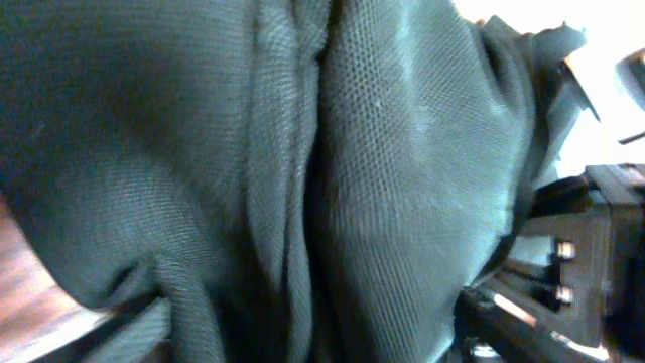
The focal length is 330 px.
- measured depth of the spot at 614,287: 13.0 centimeters
- the spot at 82,208/the spot at 499,266 farther from lens: the spot at 499,266
- distance from camera to the spot at 247,114: 7.6 centimeters
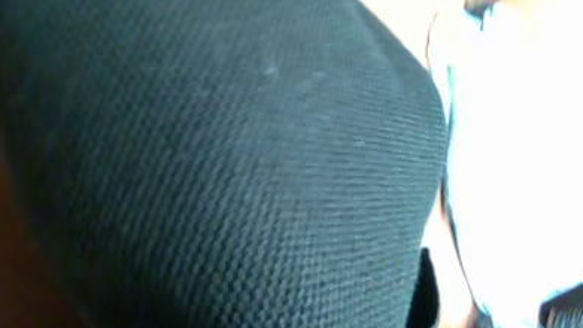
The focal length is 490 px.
- measured depth of the spot at 486,146: 65.5 centimeters
- the spot at 473,29/the spot at 32,79 farther from lens: the spot at 473,29
- distance from camera to the spot at 73,215: 6.4 centimeters
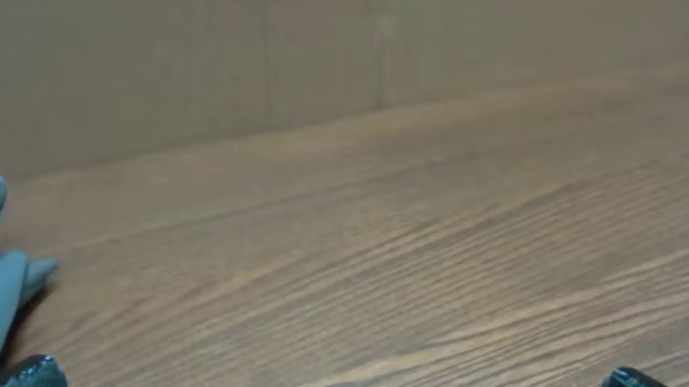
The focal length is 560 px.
- measured depth of the spot at 263,355: 34.2 centimeters
- the spot at 256,351/the spot at 558,95 farther from lens: the spot at 558,95
- distance from camera to the spot at 556,358: 33.6 centimeters
